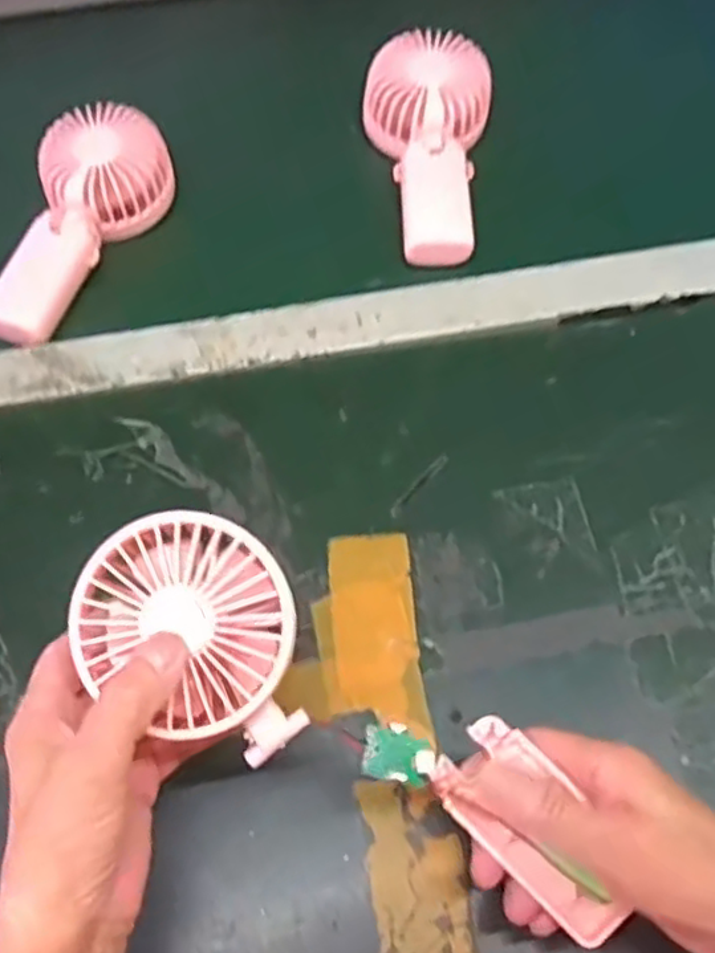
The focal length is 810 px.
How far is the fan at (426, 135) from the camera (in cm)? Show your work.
Edge pixels: (426, 30), (426, 267)
Physical span ≈ 16.5 cm
Span in pixels = 267 - 30 = 237 px
Distance = focal length × physical span / span in pixels = 810 × 16.5 / 237 = 56.4 cm
